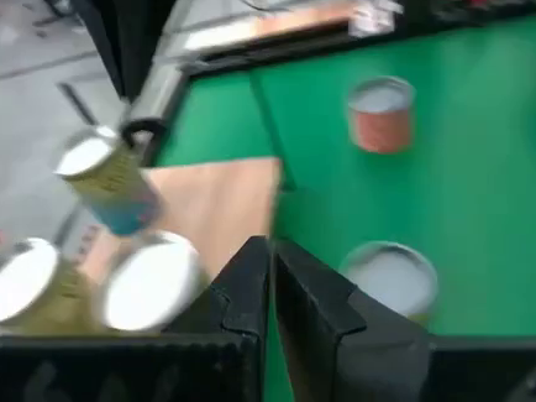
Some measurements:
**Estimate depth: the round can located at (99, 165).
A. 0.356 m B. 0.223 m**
A

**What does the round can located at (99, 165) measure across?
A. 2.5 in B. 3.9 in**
A

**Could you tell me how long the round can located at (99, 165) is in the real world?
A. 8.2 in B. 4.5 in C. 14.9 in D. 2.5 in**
B

